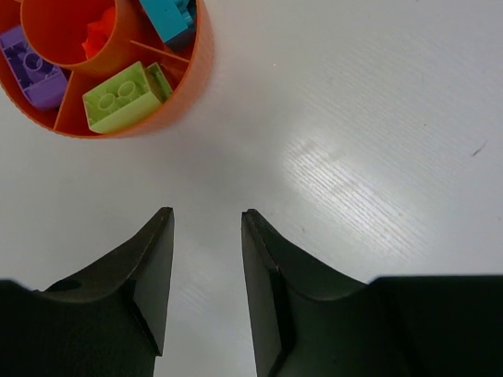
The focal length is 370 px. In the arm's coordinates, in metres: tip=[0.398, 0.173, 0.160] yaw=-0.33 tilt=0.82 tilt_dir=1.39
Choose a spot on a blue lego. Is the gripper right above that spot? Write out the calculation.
Blue lego: at (166, 1)
Spot straight below the gripper: (241, 178)
Error right in the picture ≈ -0.039 m
Error up in the picture ≈ 0.121 m
Picture right, in the arm's axes = (cos(yaw), sin(yaw)) = (cos(-0.33), sin(-0.33)) = (0.946, -0.324)
Picture up, in the arm's axes = (-sin(yaw), cos(yaw)) = (0.324, 0.946)
Move = error right · picture right + error up · picture up = -0.039 · (0.946, -0.324) + 0.121 · (0.324, 0.946) = (0.002, 0.127) m
Goal = tip + move = (0.398, 0.173) + (0.002, 0.127) = (0.400, 0.300) m
Length of the move = √(0.002² + 0.127²) = 0.127 m
Lined up (within 0.02 m)? 0.127 ≥ 0.02, so no
